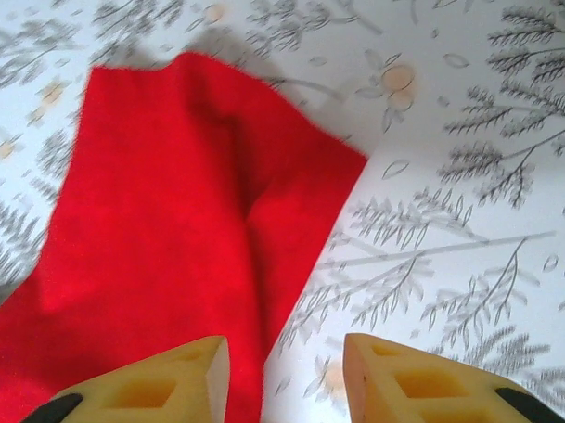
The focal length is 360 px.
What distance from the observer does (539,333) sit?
0.140 meters

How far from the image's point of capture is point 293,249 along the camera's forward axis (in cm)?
16.0

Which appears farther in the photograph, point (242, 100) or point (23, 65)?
point (23, 65)

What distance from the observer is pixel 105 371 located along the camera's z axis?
0.167 meters

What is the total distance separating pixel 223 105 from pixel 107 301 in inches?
4.31

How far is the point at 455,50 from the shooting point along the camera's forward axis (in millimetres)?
150

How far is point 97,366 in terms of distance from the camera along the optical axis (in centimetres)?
16.9

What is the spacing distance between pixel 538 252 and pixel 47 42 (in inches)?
10.15

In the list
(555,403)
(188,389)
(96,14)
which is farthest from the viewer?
(96,14)

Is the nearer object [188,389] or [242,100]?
[188,389]

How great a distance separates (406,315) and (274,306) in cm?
5.7

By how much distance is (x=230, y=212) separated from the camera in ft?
0.521

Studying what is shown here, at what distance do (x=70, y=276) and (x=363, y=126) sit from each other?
0.519 feet

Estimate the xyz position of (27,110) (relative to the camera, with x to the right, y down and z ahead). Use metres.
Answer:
(-0.139, -0.055, 0.195)

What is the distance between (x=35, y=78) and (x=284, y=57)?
138 mm

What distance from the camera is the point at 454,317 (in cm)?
14.7

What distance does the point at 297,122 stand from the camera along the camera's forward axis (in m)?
0.162

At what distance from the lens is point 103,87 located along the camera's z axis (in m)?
0.177

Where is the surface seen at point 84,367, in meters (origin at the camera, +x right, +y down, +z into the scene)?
(-0.094, 0.074, 0.169)

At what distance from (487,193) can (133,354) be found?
0.565 ft

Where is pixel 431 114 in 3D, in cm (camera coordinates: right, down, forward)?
(6.3, -4.1, 15.2)

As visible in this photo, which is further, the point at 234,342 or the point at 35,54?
the point at 35,54

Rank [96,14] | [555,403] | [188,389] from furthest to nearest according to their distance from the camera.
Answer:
[96,14] → [555,403] → [188,389]
